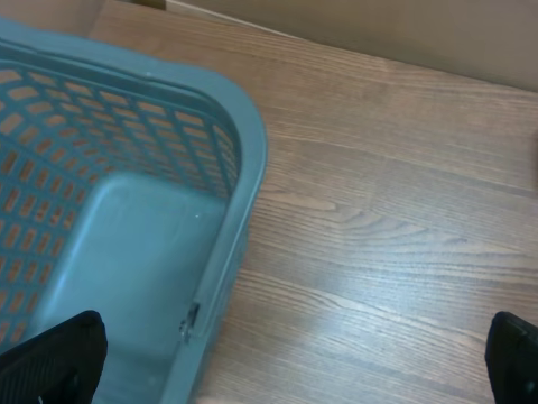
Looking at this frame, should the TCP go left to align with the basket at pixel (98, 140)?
Yep

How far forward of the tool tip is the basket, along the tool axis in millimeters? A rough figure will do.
341mm

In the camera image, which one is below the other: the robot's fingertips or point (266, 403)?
Point (266, 403)

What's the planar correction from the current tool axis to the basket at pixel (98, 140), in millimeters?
Left: 225mm; down: 49mm

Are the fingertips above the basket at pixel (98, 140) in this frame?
Nope

